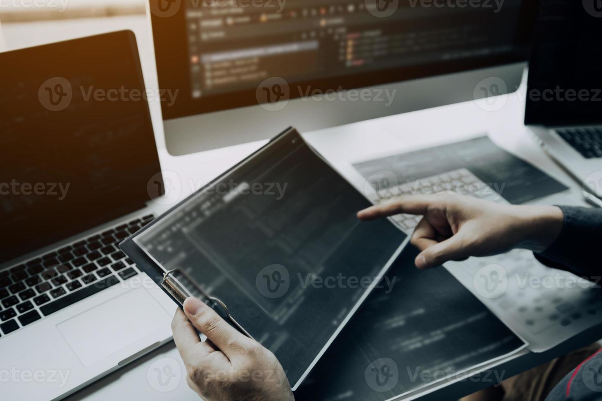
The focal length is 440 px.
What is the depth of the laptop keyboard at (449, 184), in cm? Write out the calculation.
Endpoints: (376, 194), (506, 202)
Real size ≈ 22.8 cm
Size in pixels = sqrt((506 - 376)^2 + (202 - 194)^2) = 130 px
Distance from the camera = focal length * real size / size in pixels = 440 * 22.8 / 130 = 77.2 cm
